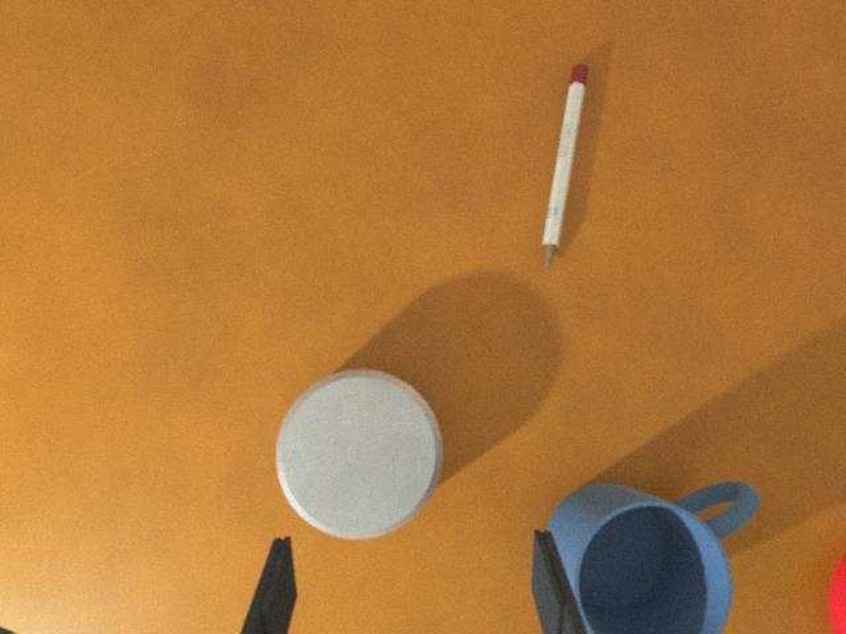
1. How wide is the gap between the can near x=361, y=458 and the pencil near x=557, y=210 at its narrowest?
approx. 10 cm
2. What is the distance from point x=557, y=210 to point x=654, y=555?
approx. 20 cm
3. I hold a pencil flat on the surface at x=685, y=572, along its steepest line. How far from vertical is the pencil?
approx. 3°
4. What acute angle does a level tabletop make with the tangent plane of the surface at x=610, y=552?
approx. 0°
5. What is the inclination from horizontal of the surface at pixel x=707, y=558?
approx. 89°
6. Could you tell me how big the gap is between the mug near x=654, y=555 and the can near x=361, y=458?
approx. 7 cm
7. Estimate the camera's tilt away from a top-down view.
approx. 7°
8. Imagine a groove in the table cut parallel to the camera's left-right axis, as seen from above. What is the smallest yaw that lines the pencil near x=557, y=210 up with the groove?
approx. 79°
